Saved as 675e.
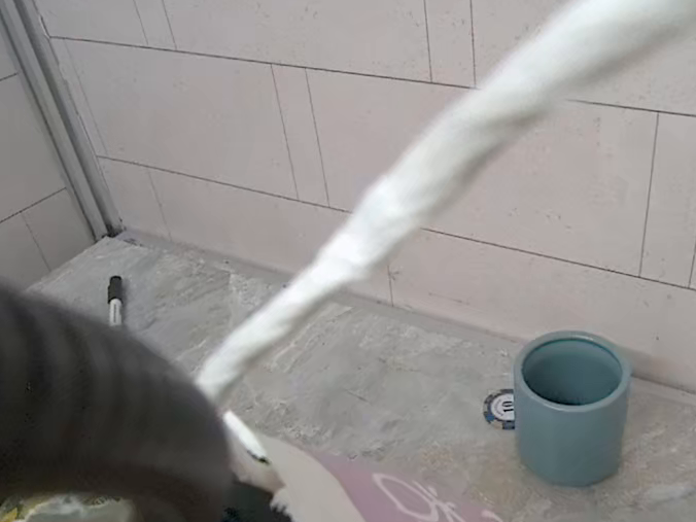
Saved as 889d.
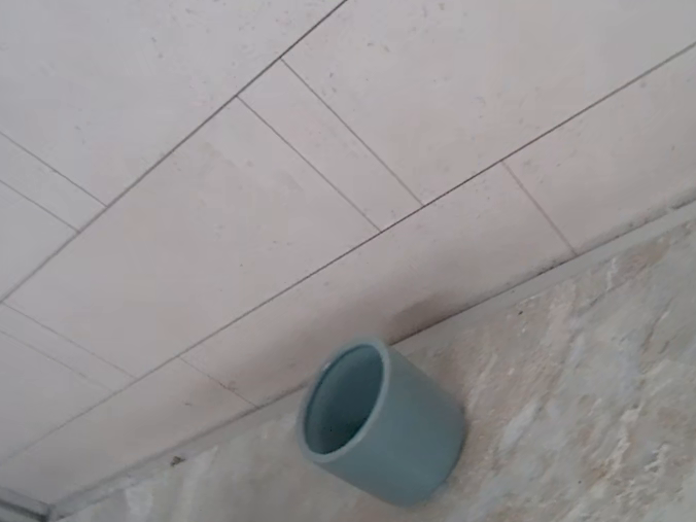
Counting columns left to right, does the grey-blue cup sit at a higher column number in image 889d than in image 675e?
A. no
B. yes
A.
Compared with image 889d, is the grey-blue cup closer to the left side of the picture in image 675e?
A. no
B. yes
A.
